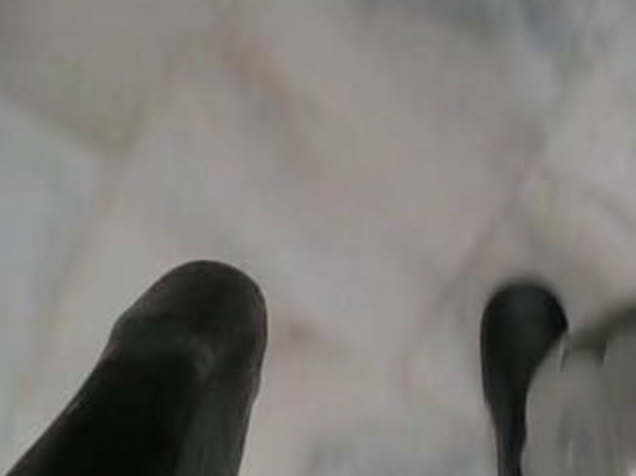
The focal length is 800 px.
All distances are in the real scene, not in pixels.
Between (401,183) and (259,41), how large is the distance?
153 mm

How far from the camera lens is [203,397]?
74 millimetres

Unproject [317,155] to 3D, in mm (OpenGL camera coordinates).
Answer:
(0, 62, -623)

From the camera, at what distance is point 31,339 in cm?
64.4

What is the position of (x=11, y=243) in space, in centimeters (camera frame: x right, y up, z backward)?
(-23.6, -0.5, -64.6)

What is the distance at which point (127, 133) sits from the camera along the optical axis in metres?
0.637

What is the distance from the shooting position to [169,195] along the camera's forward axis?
2.079 feet

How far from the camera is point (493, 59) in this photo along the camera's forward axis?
610 mm

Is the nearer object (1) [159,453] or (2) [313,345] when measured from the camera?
(1) [159,453]

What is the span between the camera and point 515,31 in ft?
1.996

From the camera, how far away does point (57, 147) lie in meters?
0.643

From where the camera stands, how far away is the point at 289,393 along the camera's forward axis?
2.040ft

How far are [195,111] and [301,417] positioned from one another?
24.8cm

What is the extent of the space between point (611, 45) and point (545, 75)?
2.16 inches

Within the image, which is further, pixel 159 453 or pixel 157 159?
pixel 157 159

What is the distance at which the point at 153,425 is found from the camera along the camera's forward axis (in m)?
0.068

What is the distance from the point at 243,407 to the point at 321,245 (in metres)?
0.528

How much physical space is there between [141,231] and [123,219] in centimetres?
1.7

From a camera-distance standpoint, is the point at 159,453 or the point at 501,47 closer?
the point at 159,453

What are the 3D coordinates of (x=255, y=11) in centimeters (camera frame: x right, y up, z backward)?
(-4.7, 17.1, -62.7)
